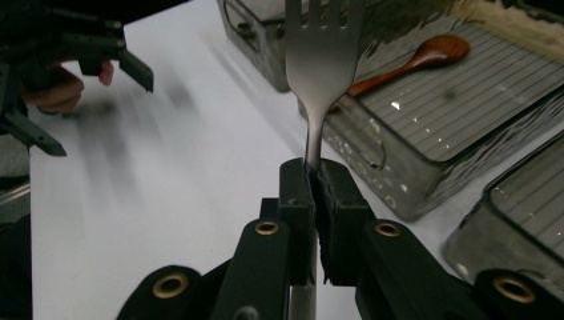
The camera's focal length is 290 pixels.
Q1. From where this photo was taken, how far away is the red-brown spoon near (x=426, y=56)?
A1. about 297 millimeters

Q2. quick q: the spot at (x=252, y=58) farther from cam than the spot at (x=266, y=130)?
A2. yes

Q3. Distance of the spot at (x=52, y=56) from the lens?
A3. about 249 millimeters

Q4. Find the depth of the spot at (x=249, y=215).
A4. about 229 millimeters

Q5. Next: the spot at (x=369, y=306) or the spot at (x=47, y=226), which is closer to the camera?
A5. the spot at (x=369, y=306)

